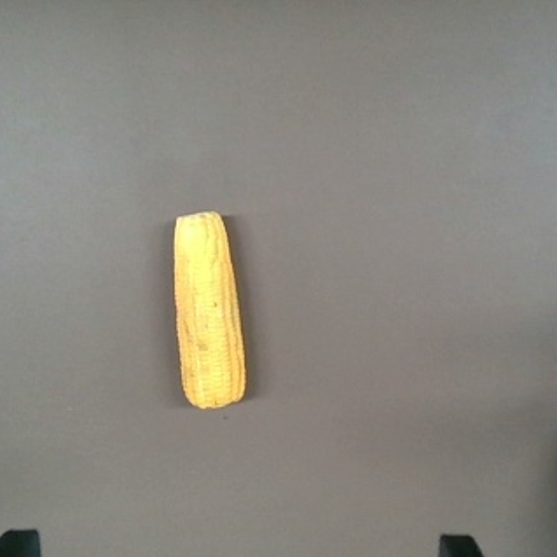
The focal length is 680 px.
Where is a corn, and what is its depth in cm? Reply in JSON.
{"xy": [210, 337], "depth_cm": 52.8}
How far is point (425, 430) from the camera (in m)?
0.59
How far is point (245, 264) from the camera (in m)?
0.57
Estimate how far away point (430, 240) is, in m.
0.57
